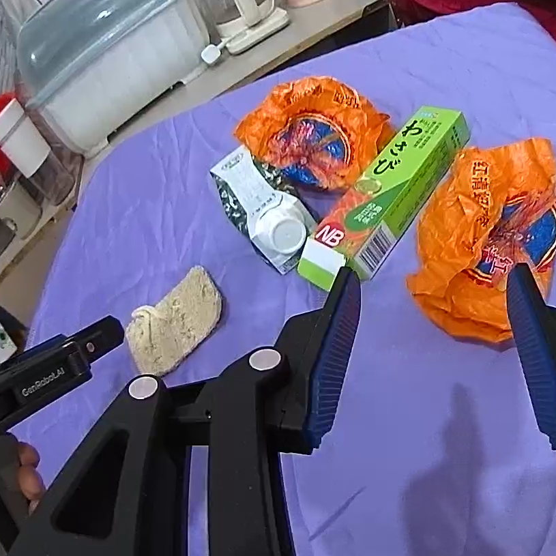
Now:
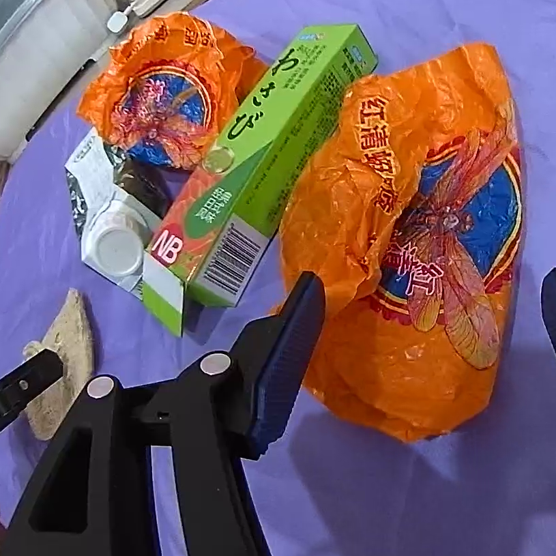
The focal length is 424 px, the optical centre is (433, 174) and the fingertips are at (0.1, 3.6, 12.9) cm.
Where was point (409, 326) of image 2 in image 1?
[492, 288]
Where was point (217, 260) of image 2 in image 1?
[368, 247]
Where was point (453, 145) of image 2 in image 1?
[521, 196]
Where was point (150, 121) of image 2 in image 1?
[301, 151]
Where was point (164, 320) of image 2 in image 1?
[317, 283]
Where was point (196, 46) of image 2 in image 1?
[341, 104]
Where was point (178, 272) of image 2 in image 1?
[341, 251]
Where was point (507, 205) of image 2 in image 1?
[551, 230]
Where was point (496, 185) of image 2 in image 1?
[546, 219]
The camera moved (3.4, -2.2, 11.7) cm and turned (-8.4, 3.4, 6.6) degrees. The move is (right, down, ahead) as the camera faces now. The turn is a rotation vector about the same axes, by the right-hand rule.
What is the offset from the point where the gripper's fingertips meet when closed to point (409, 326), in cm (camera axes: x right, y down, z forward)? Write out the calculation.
Match in image 1: (492, 288)
Lens distortion: small
Without the rotation = (492, 288) rotated by (8.4, -3.4, -6.6) degrees = (474, 217)
Disparity in y = 217 - 326 = -109 px
Pixels from centre = 217 - 174 = 43 px
Depth = (focal length × move down - pixels from centre × move ahead) / disparity = (424 × (-2.2) - 43 × 11.7) / (-109) = (-932.8 - 503.1) / (-109) = -1435.9 / (-109) = 13.2 cm
Right of the camera ≈ -0.8 cm
Down from the camera ≈ 5.0 cm
From the fingertips = (right, down, depth) - fingertips = (-0.8, 5.0, 13.2) - (0.1, 3.6, 12.9) = (-0.9, 1.4, 0.3) cm
Between the fingers? maybe
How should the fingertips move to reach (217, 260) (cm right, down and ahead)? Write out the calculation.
Match in image 1: (368, 247)
Lens distortion: too large to triangulate
Depth ≈ 15.5 cm
Right of the camera ≈ -8.9 cm
Down from the camera ≈ 3.6 cm
From the fingertips = (right, down, depth) - fingertips = (-8.9, 3.6, 15.5) - (0.1, 3.6, 12.9) = (-9.0, 0.0, 2.6) cm
Between the fingers? no
